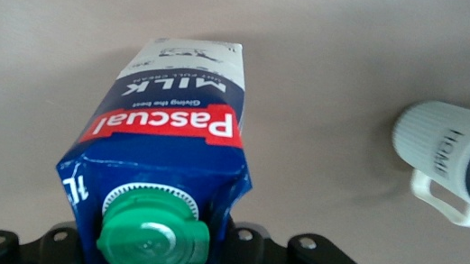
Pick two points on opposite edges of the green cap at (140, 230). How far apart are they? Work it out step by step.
Physical size ~ 3.4 cm
Opposite edges: (103, 221), (208, 249)
Size in pixels = sqrt((208 - 103)**2 + (249 - 221)**2) = 109 px
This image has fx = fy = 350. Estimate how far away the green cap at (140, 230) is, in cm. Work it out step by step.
Distance from the camera = focal length * physical size / size in pixels = 350 * 3.4 / 109 = 10.9 cm
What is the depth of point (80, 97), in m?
0.370
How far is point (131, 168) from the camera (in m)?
0.110
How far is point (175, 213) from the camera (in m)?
0.106
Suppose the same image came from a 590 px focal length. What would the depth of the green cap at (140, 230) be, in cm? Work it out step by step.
Distance from the camera = focal length * physical size / size in pixels = 590 * 3.4 / 109 = 18.4 cm
